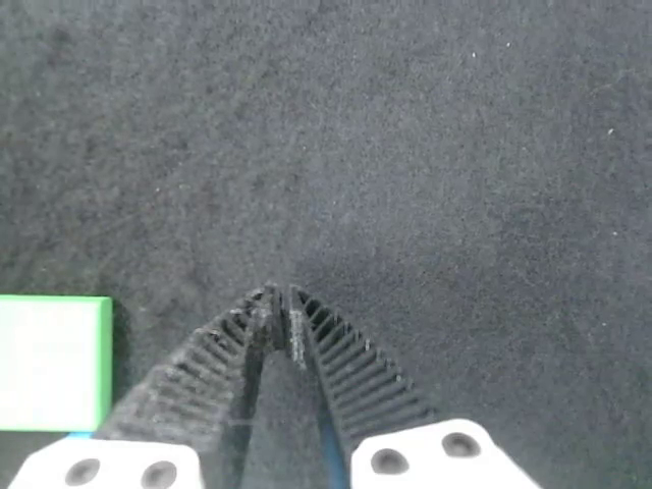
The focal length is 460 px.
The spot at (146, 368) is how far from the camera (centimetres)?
13.3
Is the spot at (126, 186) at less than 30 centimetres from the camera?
Yes.
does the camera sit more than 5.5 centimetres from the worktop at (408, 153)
Yes.
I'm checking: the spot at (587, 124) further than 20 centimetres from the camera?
No.
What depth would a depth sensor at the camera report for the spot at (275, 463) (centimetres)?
13.7
